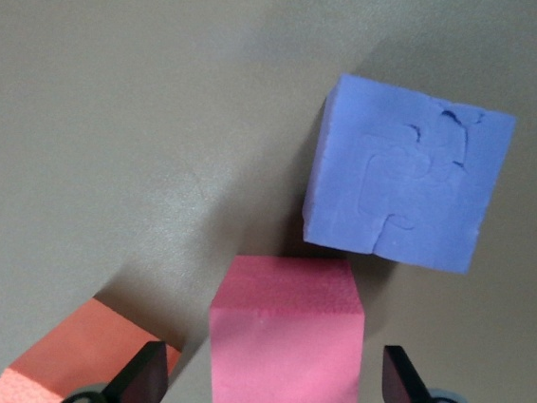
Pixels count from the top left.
To set a cup at the far left of the pair in the image, next to which object should it go, the pink block located at column 287, row 316 or the light blue block located at column 407, row 161?

the pink block

If the arm must approach the light blue block located at column 407, row 161 from the side without crossing over the pink block located at column 287, row 316 in the image, should it come from the right or left?

right

